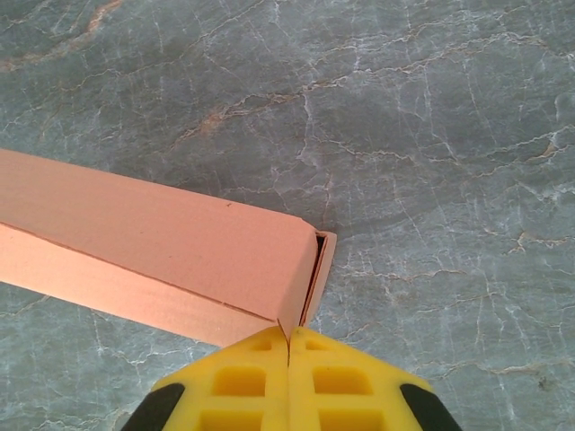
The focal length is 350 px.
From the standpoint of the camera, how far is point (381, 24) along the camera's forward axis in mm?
208

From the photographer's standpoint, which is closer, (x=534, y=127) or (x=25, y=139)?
(x=534, y=127)

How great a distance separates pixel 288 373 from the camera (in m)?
0.068

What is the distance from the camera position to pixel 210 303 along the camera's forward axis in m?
0.087

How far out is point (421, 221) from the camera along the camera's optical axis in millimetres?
199

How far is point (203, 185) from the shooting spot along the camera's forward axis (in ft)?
0.727

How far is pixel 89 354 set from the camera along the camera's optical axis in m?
0.230

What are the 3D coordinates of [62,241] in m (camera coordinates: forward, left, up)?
(0.098, 0.064, -0.008)

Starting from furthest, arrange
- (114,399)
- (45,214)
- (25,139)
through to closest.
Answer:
1. (25,139)
2. (114,399)
3. (45,214)

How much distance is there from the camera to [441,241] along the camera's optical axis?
0.197m

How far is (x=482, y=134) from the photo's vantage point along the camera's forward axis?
0.196 meters

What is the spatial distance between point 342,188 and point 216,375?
0.153 meters

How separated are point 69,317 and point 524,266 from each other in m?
0.282

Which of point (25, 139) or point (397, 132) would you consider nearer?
point (397, 132)

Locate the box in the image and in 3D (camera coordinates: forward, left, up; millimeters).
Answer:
(153, 260), at (94, 37, -13)

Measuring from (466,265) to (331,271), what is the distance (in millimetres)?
75

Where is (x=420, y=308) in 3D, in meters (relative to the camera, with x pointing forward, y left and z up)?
(0.197, -0.073, -0.054)

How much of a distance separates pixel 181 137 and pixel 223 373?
184 mm
